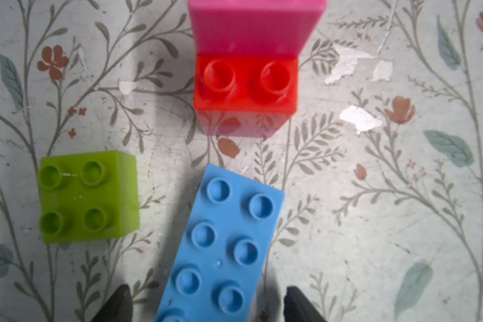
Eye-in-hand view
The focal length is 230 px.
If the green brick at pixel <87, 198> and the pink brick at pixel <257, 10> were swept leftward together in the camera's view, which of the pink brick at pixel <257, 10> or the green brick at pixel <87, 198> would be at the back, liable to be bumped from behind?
the pink brick
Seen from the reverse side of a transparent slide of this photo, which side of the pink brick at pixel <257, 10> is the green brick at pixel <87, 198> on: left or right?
right
